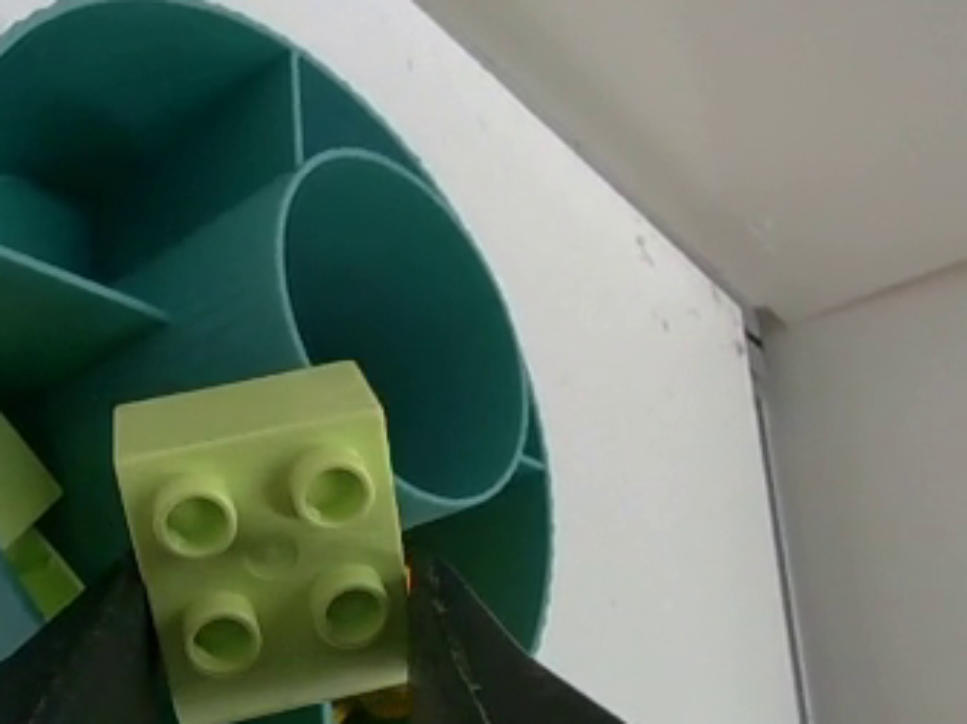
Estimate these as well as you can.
**Question:** If the photo were mistakenly rotated 180 degrees and then flipped left-to-right, which side of centre would the round teal tub located at x=142, y=203 be on, left or right? Return JSON.
**Answer:** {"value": "left"}

**Question:** If the pale yellow-green lego located at x=258, y=500 were dragged vertically to the bottom of the photo, would the bottom-right quarter contain it? Return JSON.
**Answer:** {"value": "no"}

**Question:** For a person standing where the camera is and facing the same way, which hand, right or left, is farther from the pale yellow-green lego located at x=258, y=500? Return JSON.
**Answer:** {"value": "right"}

**Question:** Because of the round teal tub located at x=142, y=203, which side of the frame is the risky lane, left or right? Return JSON.
**Answer:** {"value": "left"}

